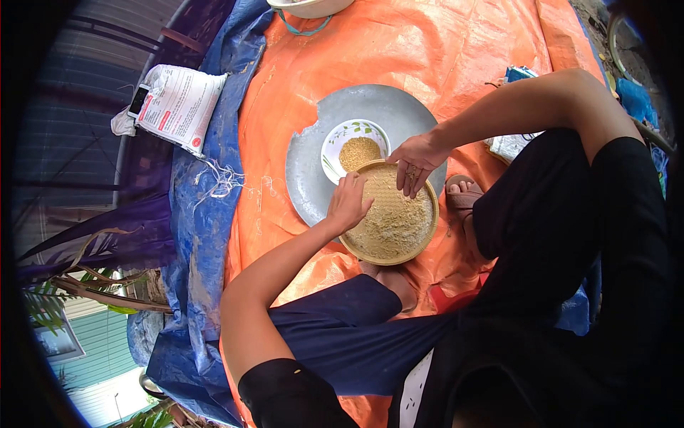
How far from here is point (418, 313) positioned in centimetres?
60.6

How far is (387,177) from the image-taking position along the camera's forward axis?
55.6cm

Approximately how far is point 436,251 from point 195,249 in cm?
90.8

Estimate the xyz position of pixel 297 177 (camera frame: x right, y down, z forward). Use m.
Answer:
(-0.171, -0.096, 0.699)

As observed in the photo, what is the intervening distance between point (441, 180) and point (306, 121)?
483mm

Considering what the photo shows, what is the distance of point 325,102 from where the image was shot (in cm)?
65.6

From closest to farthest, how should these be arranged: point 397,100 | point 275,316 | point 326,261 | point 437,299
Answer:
point 275,316, point 437,299, point 397,100, point 326,261

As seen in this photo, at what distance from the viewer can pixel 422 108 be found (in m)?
0.570

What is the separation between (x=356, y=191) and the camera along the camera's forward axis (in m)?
0.484

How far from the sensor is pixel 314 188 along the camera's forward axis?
697 millimetres

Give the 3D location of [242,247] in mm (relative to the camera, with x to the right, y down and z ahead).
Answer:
(-454, 170, 835)

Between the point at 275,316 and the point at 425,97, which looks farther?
the point at 425,97

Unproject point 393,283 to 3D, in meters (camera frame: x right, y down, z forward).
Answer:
(0.119, 0.206, 0.560)

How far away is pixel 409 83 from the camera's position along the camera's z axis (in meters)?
0.606

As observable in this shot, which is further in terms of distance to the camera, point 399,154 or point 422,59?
point 422,59

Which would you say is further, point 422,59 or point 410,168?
point 422,59

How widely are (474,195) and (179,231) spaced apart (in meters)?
1.251

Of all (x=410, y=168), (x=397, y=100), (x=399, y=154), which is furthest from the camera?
(x=397, y=100)

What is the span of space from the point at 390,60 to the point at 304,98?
1.075ft

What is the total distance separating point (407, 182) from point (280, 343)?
0.362m

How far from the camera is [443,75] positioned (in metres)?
0.566

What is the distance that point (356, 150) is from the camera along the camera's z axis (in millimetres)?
651

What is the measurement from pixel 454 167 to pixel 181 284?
130.0 centimetres
